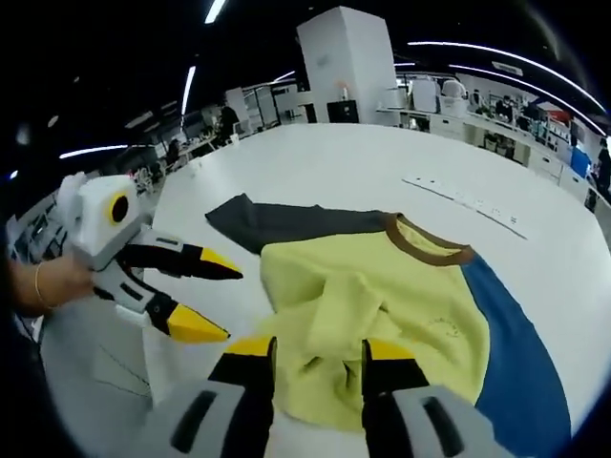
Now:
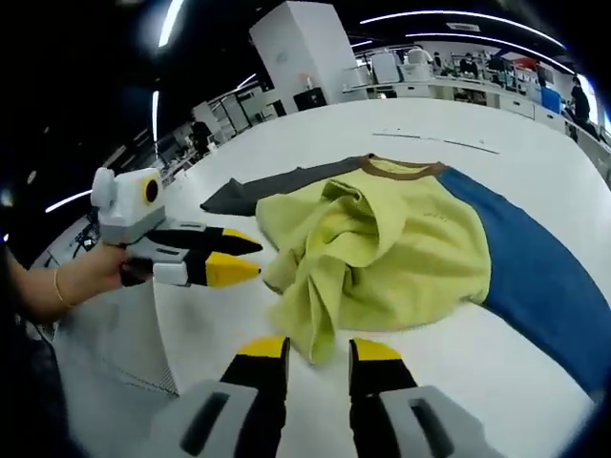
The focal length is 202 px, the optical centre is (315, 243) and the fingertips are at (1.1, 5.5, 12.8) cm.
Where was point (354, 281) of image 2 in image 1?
[348, 383]
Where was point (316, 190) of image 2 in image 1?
[332, 249]
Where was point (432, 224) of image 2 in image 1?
[442, 337]
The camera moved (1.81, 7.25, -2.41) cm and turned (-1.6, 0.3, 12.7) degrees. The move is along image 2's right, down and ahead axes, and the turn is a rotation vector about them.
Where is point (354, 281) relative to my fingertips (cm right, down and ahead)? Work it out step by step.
Same point in image 1: (348, 383)
Lens distortion: too large to triangulate
Depth by eye: about 16.0 cm
Right of the camera = (x - centre x) * depth / focal length = (354 - 315) * 16.0 / 202 = 3.1 cm
Down from the camera = (y - centre y) * depth / focal length = (281 - 243) * 16.0 / 202 = 3.0 cm
From the fingertips = (right, down, depth) - fingertips = (3.1, 3.0, 16.0) - (1.1, 5.5, 12.8) = (2.0, -2.5, 3.2) cm
Would closing now pinch that exact spot? no
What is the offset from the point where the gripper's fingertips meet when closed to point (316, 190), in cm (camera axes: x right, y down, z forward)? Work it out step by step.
Same point in image 1: (332, 249)
Lens distortion: small
With the camera's turn undone = (332, 249) rotated by (1.6, -0.3, -12.7) degrees = (331, 240)
Shift in y = 240 - 190 = 50 px
Pixels from centre = 240 - 243 = -3 px
Depth = (focal length * move down - pixels from centre * move ahead) / shift = (202 * 7.25 - (-3) * (-2.41)) / 50 = (1464.5 - 7.23) / 50 = 1457.27 / 50 = 29.1 cm
Right of the camera: about 0.2 cm
Down from the camera: about -7.9 cm
From the fingertips = (right, down, depth) - fingertips = (0.2, -7.9, 29.1) - (1.1, 5.5, 12.8) = (-0.9, -13.4, 16.3) cm
Would closing now pinch that exact spot? no
